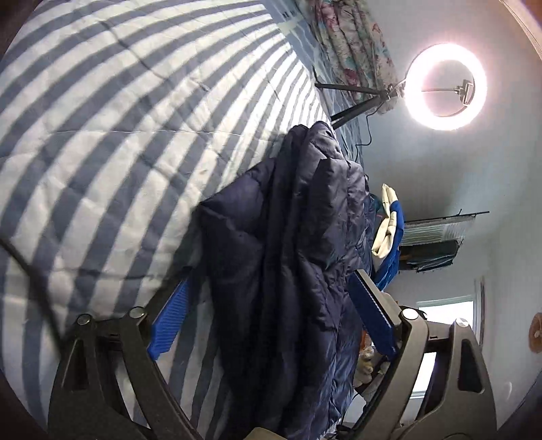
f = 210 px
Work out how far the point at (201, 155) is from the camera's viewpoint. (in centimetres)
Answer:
Approx. 12.8 centimeters.
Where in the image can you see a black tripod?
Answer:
(367, 105)
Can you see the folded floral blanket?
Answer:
Yes.
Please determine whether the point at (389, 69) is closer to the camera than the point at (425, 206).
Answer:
Yes.
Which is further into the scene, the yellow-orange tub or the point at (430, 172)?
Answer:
No yellow-orange tub in view.
